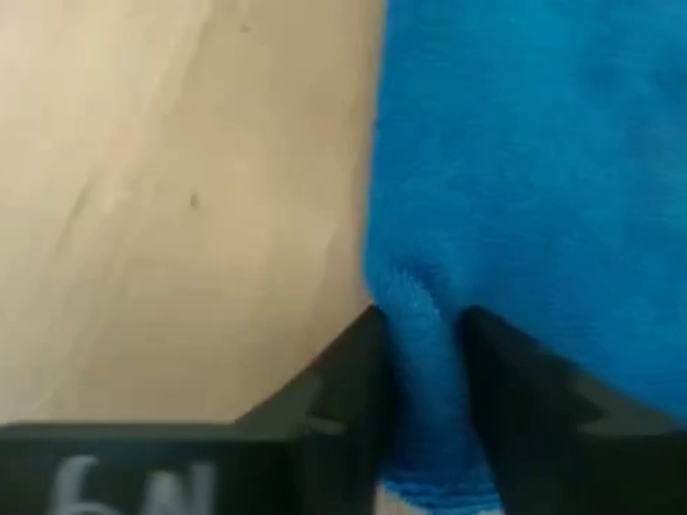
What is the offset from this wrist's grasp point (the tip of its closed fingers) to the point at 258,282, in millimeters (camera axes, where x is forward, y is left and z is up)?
(3, 37, 13)

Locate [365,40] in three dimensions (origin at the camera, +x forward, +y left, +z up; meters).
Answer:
(0.122, -0.006, 0.057)

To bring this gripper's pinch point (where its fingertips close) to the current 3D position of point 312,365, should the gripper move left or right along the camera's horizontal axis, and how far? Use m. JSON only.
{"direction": "left", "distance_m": 0.022}

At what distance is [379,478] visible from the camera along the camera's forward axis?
0.096 m

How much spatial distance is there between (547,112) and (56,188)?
0.394 ft

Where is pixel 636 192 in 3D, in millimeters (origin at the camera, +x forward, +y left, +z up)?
(114, -76, 17)

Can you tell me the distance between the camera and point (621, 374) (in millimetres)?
106

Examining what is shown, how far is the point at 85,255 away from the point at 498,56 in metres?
0.111

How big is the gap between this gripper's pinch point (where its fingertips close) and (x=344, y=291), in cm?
2.0

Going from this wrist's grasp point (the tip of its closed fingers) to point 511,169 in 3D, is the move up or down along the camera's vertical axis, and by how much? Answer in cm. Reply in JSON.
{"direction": "up", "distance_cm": 4.1}

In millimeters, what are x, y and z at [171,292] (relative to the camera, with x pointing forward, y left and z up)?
(109, 39, -8)

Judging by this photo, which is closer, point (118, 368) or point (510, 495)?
point (510, 495)

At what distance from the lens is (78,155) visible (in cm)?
11.1

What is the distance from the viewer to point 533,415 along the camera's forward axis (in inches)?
2.63

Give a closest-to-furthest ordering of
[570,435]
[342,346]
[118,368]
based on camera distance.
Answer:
[570,435]
[342,346]
[118,368]

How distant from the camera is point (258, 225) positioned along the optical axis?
0.370 ft

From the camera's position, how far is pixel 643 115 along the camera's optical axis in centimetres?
11.8

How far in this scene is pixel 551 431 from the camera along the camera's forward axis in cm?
6.2

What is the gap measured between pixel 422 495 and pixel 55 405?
8.2 centimetres

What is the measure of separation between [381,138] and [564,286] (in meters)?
0.057

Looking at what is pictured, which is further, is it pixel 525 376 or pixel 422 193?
pixel 422 193

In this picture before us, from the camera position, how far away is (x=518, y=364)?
0.242 ft

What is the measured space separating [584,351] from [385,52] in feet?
0.289

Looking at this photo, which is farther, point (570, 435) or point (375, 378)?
point (375, 378)

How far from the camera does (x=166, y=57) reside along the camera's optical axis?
116 mm

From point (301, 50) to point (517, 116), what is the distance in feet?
0.189

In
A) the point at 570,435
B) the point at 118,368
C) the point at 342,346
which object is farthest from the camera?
the point at 118,368
